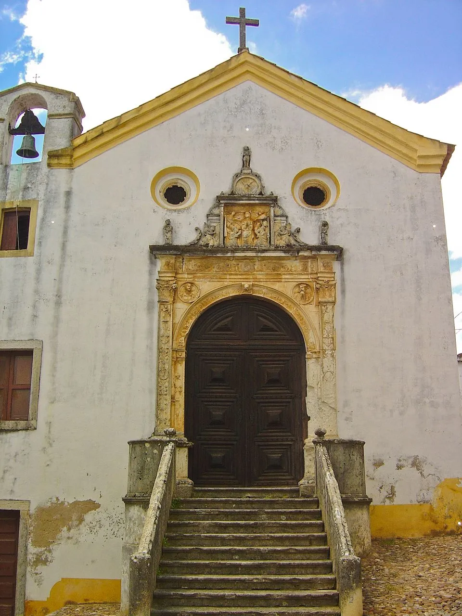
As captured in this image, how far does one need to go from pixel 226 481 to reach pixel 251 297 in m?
3.13

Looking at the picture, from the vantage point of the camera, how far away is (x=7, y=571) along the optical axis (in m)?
10.2

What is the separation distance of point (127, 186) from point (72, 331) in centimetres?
282

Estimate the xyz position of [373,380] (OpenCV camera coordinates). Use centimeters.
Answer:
(239, 122, 1059)

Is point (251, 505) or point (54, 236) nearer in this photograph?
point (251, 505)

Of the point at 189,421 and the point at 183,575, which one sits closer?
the point at 183,575

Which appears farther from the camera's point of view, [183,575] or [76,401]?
[76,401]

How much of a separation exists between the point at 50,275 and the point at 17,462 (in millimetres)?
3236

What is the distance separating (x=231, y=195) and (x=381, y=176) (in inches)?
109

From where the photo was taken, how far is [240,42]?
40.4ft

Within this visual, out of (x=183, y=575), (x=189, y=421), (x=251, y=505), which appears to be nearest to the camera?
(x=183, y=575)

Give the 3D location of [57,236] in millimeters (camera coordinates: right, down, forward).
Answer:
(-3115, -1288, 11328)

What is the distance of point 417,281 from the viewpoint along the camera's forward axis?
11.0 meters

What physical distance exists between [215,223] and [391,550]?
603 cm

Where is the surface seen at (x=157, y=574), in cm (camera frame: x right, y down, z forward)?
(-88, 318, 755)

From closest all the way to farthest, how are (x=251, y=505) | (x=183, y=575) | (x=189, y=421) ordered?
(x=183, y=575)
(x=251, y=505)
(x=189, y=421)

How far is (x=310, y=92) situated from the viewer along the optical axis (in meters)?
11.7

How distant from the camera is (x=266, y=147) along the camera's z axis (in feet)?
38.0

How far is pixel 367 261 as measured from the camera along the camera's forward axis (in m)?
11.1

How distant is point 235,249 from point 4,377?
4.58 meters

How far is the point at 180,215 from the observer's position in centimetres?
1133

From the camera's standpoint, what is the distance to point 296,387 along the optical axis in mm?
10711

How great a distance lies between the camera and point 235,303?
436 inches
